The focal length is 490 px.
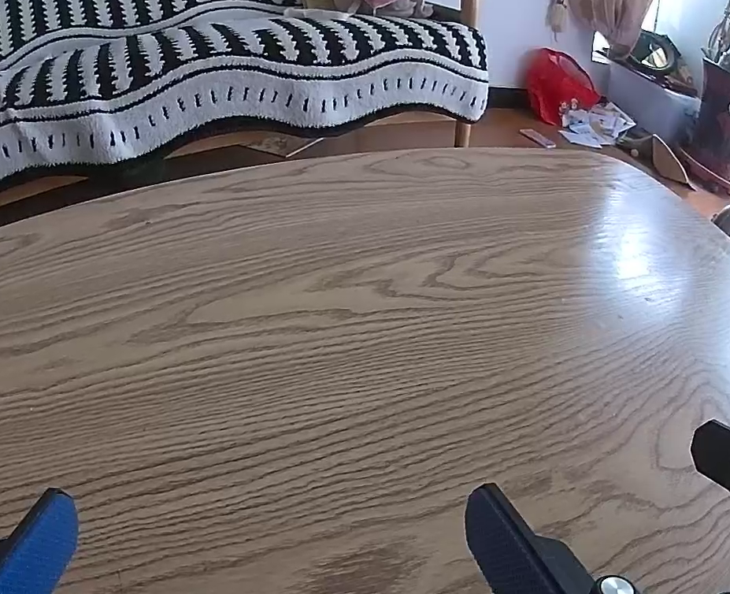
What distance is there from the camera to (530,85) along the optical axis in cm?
210.8

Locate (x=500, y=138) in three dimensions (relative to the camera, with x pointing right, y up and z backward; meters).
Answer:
(0.562, 0.638, -1.833)

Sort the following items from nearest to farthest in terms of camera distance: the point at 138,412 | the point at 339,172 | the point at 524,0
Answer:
the point at 138,412, the point at 339,172, the point at 524,0

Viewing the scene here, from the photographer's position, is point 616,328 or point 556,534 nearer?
point 556,534

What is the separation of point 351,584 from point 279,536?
0.039 m

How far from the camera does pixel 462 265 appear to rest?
1.172ft

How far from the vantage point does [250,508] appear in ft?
0.656

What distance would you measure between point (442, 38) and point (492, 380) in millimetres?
985

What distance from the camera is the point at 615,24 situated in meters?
1.879

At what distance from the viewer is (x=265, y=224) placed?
375mm

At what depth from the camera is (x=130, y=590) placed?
0.160 m

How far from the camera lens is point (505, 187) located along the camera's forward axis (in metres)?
0.470

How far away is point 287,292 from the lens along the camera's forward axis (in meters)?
0.315

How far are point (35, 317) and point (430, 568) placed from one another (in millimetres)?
294

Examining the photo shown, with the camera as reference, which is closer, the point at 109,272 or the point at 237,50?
the point at 109,272

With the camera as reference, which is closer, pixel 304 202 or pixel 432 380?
pixel 432 380

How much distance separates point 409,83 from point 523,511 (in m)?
0.975

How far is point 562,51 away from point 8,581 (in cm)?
267.9

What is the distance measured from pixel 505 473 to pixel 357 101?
0.896 meters

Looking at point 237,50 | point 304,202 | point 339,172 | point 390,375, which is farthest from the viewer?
point 237,50

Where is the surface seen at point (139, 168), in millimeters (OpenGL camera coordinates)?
(-407, 250, -813)

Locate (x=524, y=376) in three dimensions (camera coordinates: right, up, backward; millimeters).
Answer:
(97, -45, -280)

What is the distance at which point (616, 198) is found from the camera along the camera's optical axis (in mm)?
501
